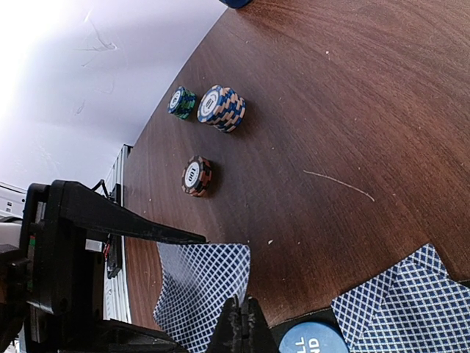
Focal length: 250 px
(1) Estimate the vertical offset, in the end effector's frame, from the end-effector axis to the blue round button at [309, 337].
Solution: 46mm down.
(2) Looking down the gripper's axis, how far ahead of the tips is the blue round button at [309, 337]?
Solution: 8mm.
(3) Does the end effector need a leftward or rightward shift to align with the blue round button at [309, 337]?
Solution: Right.
